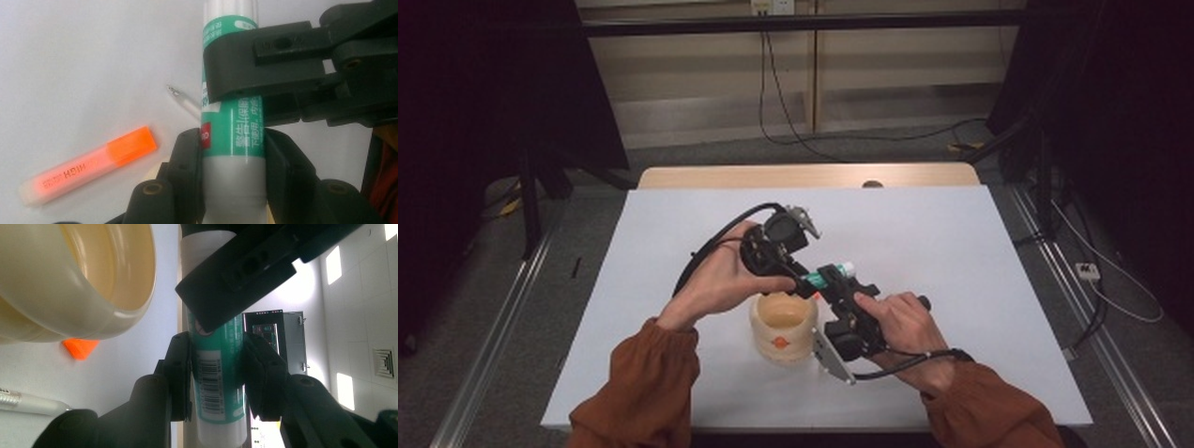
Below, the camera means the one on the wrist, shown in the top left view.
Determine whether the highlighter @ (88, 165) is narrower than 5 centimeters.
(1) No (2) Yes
2
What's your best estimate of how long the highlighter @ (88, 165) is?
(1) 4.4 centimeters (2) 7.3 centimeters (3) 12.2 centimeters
3
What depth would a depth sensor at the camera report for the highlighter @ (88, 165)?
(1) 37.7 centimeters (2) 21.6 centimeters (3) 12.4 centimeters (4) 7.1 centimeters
2
